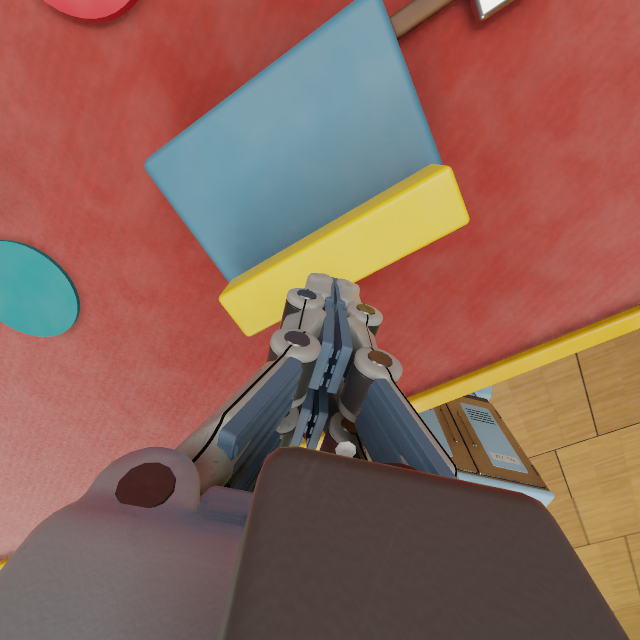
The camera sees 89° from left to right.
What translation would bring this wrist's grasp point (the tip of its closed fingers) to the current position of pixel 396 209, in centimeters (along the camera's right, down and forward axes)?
(4.8, -7.8, 5.6)

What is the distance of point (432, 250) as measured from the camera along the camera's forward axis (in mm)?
348

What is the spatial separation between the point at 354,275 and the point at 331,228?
3.6 cm

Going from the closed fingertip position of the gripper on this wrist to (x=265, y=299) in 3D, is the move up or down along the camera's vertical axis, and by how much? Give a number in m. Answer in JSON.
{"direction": "up", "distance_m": 0.023}

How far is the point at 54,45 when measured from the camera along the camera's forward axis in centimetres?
27.6

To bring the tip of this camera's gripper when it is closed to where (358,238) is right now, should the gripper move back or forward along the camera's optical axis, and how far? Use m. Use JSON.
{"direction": "forward", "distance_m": 0.065}

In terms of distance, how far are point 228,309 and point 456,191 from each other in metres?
0.174

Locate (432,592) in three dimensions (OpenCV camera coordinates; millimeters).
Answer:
(8, 20, 24)

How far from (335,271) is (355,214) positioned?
0.041 m

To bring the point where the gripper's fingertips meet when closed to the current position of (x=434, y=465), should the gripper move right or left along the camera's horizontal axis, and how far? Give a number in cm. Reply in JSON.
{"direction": "right", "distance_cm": 2.3}

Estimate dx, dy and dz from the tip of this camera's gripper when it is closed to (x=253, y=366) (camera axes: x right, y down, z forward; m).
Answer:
(-0.088, 0.053, 0.275)

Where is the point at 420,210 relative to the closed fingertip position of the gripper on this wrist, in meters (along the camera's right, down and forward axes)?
(0.063, -0.077, 0.056)

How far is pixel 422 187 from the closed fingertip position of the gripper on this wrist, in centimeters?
12.0

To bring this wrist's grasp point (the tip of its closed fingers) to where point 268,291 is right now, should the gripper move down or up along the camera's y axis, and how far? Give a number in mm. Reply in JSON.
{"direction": "up", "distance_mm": 28}

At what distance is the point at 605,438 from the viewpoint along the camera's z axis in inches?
59.64

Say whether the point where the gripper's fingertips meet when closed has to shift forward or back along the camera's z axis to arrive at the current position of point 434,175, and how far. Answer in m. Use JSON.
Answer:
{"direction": "forward", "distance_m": 0.048}

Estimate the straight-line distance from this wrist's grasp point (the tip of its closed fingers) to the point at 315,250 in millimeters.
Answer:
89

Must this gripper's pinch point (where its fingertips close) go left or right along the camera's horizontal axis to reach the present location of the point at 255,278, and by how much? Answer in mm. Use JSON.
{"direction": "left", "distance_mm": 46}

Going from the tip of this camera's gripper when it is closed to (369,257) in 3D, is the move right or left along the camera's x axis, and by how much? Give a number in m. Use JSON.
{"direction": "right", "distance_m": 0.033}

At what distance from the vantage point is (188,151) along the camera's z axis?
0.239m
